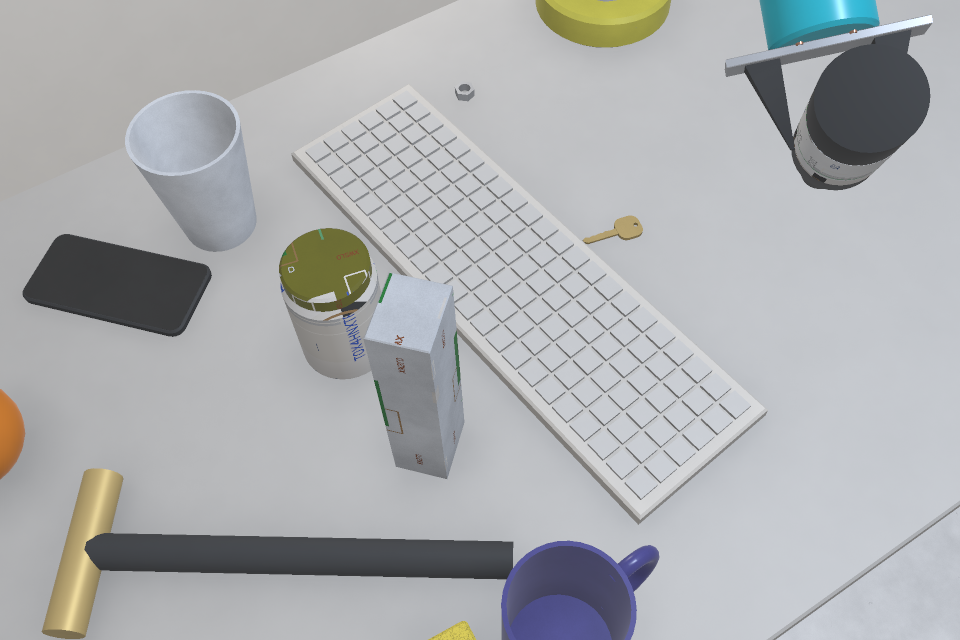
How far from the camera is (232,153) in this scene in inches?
27.63

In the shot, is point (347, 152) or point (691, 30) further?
point (691, 30)

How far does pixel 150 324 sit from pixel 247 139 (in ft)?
0.676

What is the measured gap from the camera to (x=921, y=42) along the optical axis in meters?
0.897

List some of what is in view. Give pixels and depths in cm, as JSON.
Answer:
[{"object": "cup", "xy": [188, 145], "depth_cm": 76.5}, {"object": "bottle", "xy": [859, 116], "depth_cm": 51.9}]

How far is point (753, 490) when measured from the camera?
2.190ft

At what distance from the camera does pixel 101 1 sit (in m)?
1.108

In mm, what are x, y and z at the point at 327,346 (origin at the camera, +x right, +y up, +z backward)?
(-109, -19, -673)

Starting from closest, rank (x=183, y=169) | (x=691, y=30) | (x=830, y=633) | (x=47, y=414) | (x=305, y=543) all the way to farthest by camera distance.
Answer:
(x=305, y=543), (x=47, y=414), (x=183, y=169), (x=691, y=30), (x=830, y=633)

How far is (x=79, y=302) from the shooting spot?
2.474 ft

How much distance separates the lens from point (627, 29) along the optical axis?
88.2 cm

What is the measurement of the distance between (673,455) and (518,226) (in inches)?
9.01

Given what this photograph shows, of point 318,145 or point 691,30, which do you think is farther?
point 691,30

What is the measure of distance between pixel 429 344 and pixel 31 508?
0.350 metres

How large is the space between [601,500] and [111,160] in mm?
526

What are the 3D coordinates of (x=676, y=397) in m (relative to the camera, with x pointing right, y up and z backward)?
(0.144, -0.057, -0.691)

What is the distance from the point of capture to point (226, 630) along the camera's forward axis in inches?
24.60

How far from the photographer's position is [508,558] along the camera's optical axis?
62.0 centimetres
